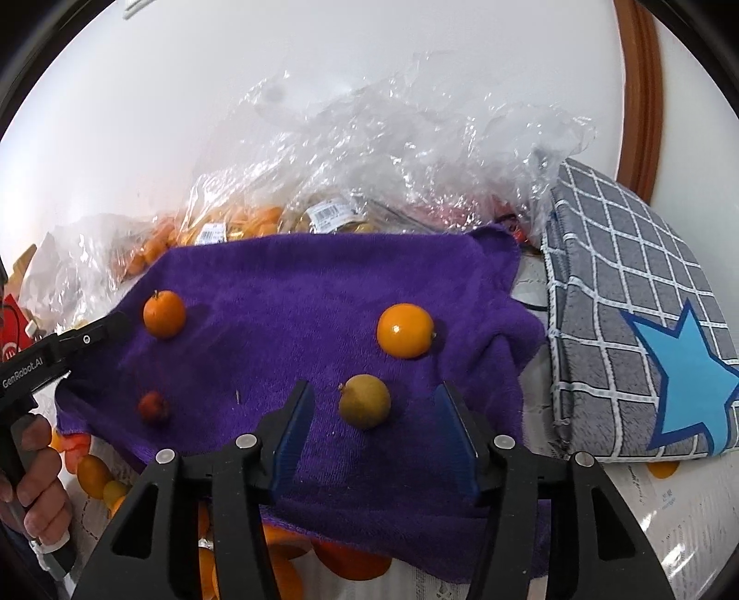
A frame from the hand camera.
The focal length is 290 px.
Give me the range from the camera to the purple towel.
(A) 5.0 centimetres (B) 52.4 centimetres (C) 24.0 centimetres (D) 11.0 centimetres
Answer: (C)
Not the pixel distance, the real one: how far is the glossy orange fruit at [405, 330] from the purple towel at [287, 286]?
(A) 12.7 centimetres (B) 6.6 centimetres
Answer: (A)
Is the breadth of the dull yellow-green fruit at [365, 402] smaller than 1 centimetre?
(A) Yes (B) No
Answer: (B)
Not the length, the width: how wide is the glossy orange fruit at [405, 330]?
(A) 3.4 centimetres (B) 1.7 centimetres (C) 0.8 centimetres (D) 6.9 centimetres
Answer: (A)
